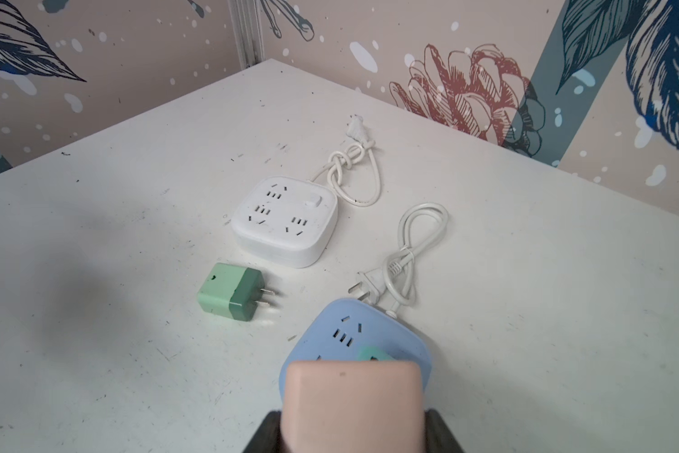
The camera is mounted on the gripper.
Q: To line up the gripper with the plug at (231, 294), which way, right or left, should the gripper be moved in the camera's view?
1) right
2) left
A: 2)
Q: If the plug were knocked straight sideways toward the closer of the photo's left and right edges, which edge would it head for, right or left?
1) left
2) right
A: 1)
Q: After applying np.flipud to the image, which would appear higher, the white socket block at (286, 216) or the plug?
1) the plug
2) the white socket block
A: 1)
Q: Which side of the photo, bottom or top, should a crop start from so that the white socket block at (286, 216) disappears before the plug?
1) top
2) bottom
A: 1)
